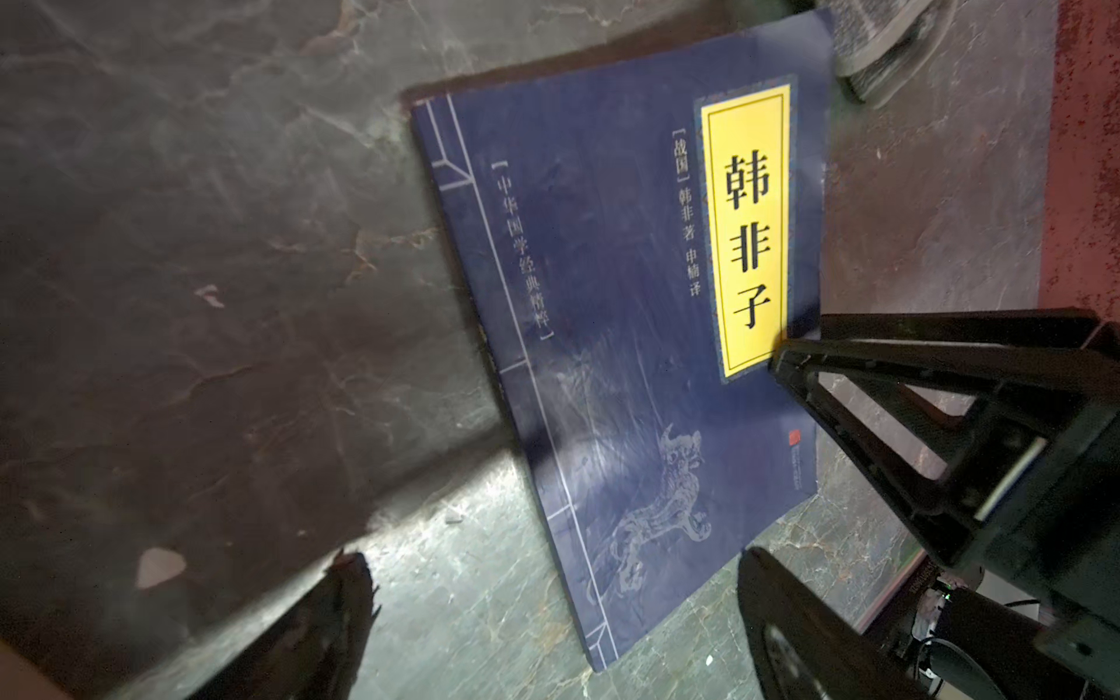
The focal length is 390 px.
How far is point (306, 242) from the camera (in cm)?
9.6
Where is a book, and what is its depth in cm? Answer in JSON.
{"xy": [632, 181], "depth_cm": 12.3}
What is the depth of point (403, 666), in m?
0.119
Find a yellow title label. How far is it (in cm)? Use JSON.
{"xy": [744, 125], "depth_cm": 13.3}
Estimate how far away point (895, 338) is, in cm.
16.4
